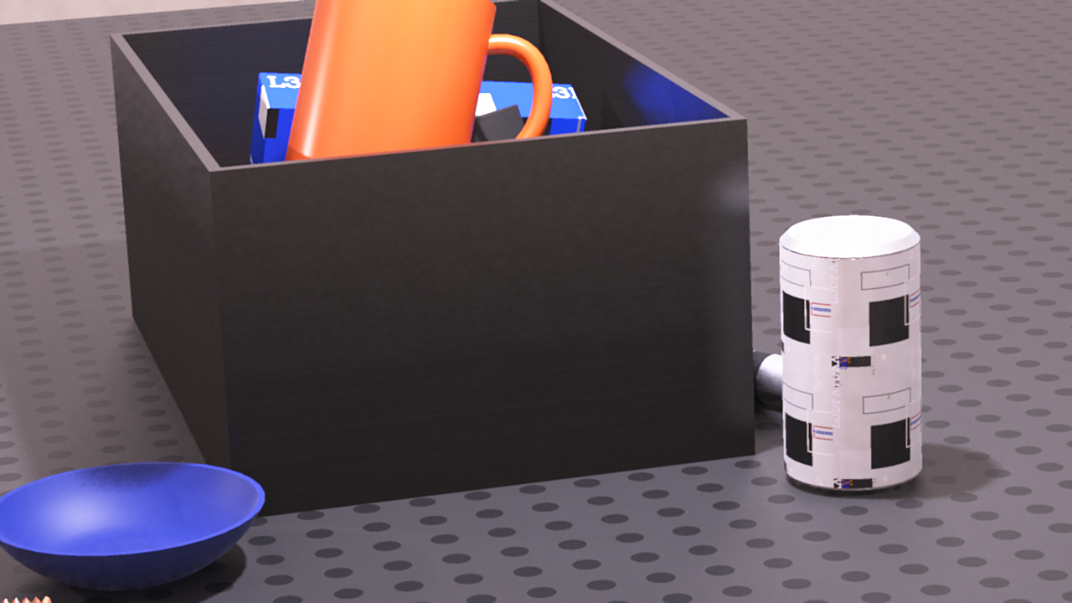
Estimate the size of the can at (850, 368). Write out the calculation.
Physical span ≈ 13.3 cm
Opposite edges: (849, 216), (852, 495)
Span in pixels = sqrt((852 - 849)^2 + (495 - 216)^2) = 279 px
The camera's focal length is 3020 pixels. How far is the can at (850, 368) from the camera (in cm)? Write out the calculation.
Distance from the camera = focal length * physical span / span in pixels = 3020 * 13.3 / 279 = 144.0 cm
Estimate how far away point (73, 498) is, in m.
1.415
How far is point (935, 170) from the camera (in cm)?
206.1
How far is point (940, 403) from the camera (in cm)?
156.1
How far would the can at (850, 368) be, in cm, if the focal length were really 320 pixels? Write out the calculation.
Distance from the camera = focal length * physical span / span in pixels = 320 * 13.3 / 279 = 15.3 cm
